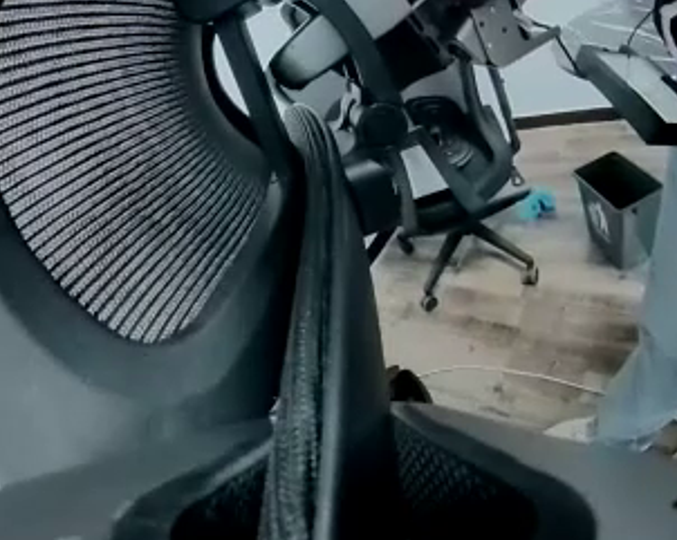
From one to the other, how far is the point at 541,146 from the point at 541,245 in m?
0.705

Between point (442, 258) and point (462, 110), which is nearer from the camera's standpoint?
point (462, 110)

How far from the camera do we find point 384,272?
155.9 centimetres

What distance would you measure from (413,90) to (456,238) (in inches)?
25.18

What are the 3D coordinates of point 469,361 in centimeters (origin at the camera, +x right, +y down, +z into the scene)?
(42.7, 30.5, 105.4)

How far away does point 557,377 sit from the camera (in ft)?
2.841

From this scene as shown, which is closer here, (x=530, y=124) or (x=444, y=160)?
(x=444, y=160)

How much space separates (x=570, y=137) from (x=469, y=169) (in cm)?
105.9

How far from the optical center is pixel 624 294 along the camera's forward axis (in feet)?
2.905

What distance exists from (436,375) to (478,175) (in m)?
0.655

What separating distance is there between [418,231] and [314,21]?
0.902 metres

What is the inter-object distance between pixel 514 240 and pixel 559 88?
99.9 centimetres

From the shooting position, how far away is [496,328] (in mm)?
1079

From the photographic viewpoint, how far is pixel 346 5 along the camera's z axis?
0.467ft

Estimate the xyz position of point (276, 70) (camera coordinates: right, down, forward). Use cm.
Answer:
(-3.5, -11.2, 17.0)

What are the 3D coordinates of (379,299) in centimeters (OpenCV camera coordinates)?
(18.0, 12.8, 146.0)

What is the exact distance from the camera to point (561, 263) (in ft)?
3.570

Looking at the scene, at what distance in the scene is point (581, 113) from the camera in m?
1.470

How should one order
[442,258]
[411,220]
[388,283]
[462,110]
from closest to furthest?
[462,110]
[411,220]
[442,258]
[388,283]

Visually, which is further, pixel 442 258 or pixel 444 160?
pixel 442 258

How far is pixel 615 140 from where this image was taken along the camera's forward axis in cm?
127.6

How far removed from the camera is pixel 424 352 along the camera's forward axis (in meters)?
1.166

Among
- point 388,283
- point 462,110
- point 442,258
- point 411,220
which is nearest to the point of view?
point 462,110
